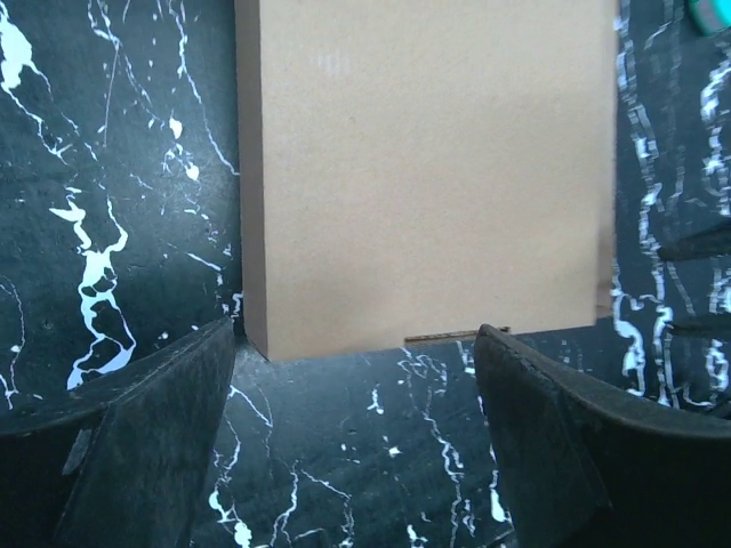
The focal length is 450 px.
depth from camera for pixel x=118, y=351
A: 21.2 cm
B: 11.0 cm
=> A
Calculate the distance from pixel x=701, y=59 to pixel x=633, y=441.
A: 72.6 cm
B: 43.2 cm
=> B
hey which is further back, pixel x=701, y=59 or pixel x=579, y=505
A: pixel x=701, y=59
B: pixel x=579, y=505
=> A
